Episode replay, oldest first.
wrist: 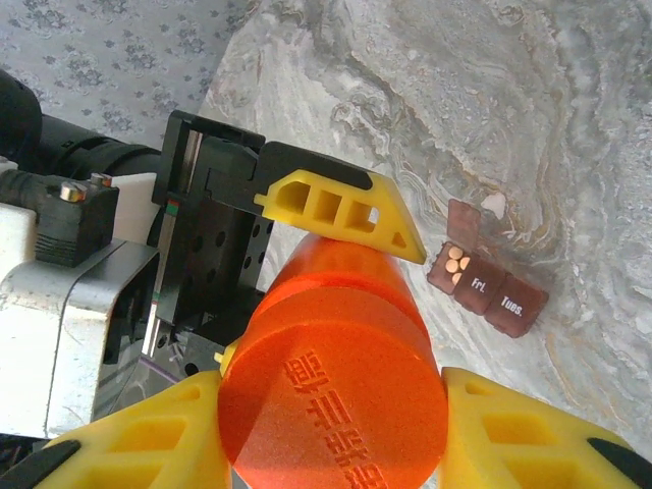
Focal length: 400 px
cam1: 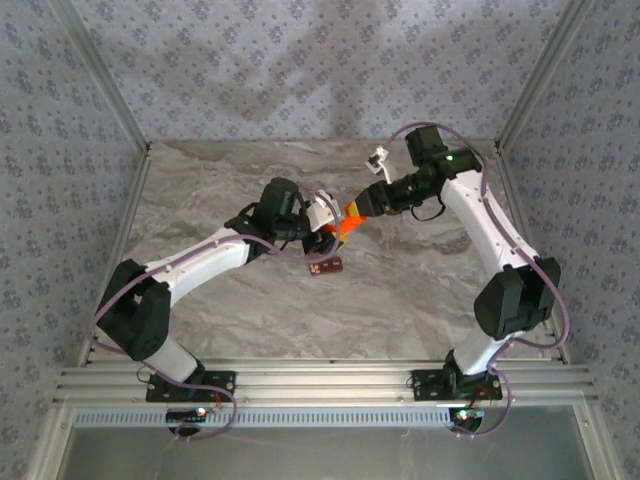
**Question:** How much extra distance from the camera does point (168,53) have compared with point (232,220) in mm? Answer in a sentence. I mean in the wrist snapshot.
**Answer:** The distance from the camera to point (168,53) minus the distance to point (232,220) comes out to 492 mm.

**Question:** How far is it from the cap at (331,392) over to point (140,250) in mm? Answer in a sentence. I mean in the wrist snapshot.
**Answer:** Between the cap at (331,392) and point (140,250), the distance is 66 mm.

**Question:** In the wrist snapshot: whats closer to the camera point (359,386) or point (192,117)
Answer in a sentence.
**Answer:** Looking at point (359,386) and point (192,117), what sits nearer the lens is point (359,386).

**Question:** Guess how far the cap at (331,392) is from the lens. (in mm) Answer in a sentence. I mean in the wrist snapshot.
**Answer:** The scene depth at the cap at (331,392) is 83 mm.

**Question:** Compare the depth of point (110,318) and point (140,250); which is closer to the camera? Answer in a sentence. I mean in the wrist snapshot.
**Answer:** For point (110,318) versus point (140,250), closer to the camera is point (110,318).

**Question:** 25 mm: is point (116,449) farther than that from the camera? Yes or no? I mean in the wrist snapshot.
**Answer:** Yes.

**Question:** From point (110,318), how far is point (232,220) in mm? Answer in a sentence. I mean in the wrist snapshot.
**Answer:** The segment joining point (110,318) and point (232,220) has a length of 87 mm.

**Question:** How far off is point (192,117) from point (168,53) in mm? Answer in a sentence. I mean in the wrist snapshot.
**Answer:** distance from point (168,53) to point (192,117) is roughly 629 mm

